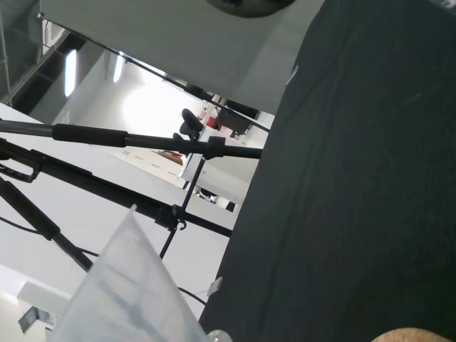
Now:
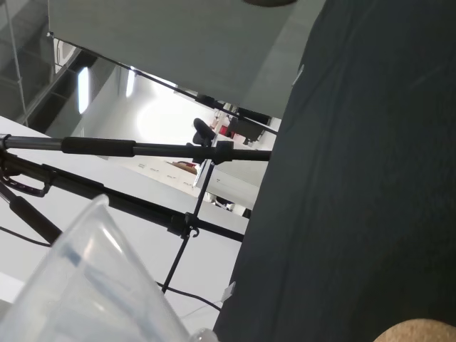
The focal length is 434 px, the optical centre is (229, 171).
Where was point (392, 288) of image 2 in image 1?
[381, 295]
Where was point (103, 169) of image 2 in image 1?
[91, 156]
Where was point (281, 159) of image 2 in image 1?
[273, 158]
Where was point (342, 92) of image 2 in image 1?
[337, 98]
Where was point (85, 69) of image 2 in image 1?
[74, 52]
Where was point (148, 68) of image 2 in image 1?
[139, 56]
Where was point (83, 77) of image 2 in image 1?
[71, 59]
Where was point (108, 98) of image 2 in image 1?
[95, 83]
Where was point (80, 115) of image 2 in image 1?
[66, 98]
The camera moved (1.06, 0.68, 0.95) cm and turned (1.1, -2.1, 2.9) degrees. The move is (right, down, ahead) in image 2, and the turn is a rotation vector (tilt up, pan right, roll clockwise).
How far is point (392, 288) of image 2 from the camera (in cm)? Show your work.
Match in image 1: (381, 295)
Lens distortion: small
Without the rotation = (381, 295) rotated by (-1.1, 2.1, -2.9) degrees = (406, 297)
Shift in x = 406 - 392 = 14 px
Pixels from centre = 406 - 229 = 177 px
Depth = (focal length * move right - pixels from centre * move ahead) / shift = (434 * 1.06 - 177 * 0.95) / 14 = (460.04 - 168.15) / 14 = 291.89 / 14 = 20.8 cm
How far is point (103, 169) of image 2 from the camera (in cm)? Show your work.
Match in image 1: (91, 156)
Lens distortion: small
Without the rotation = (91, 156) rotated by (-1.1, 2.1, -2.9) degrees = (108, 171)
Shift in x = 108 - 103 = 5 px, too small to triangulate
Depth by eye: about 234.4 cm
